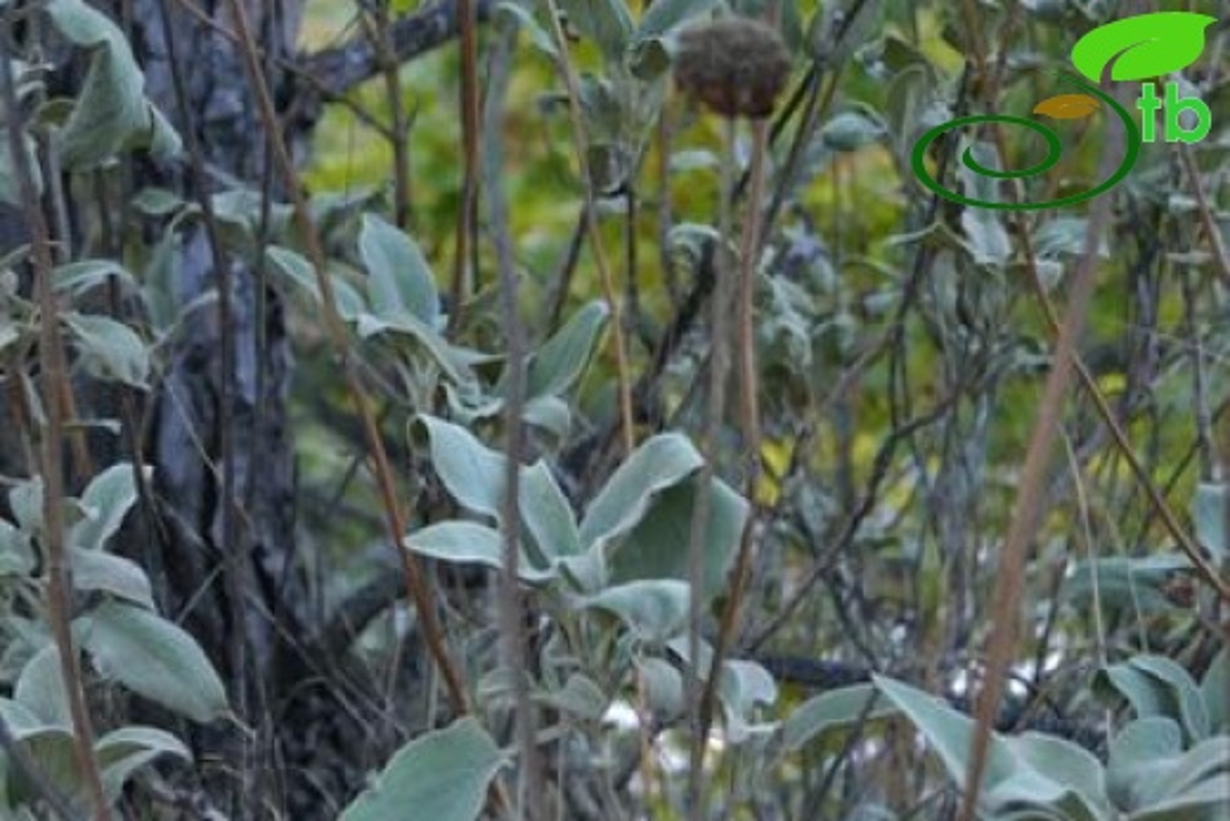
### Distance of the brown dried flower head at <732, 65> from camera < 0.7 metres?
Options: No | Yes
No

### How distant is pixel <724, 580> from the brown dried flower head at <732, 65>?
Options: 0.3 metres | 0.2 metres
0.3 metres

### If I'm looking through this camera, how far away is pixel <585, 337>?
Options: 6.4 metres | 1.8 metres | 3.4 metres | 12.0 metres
1.8 metres

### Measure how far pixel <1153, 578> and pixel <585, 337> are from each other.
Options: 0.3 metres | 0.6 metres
0.3 metres

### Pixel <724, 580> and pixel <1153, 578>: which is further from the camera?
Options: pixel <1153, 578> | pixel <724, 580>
pixel <1153, 578>

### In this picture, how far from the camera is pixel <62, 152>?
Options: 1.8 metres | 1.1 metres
1.8 metres

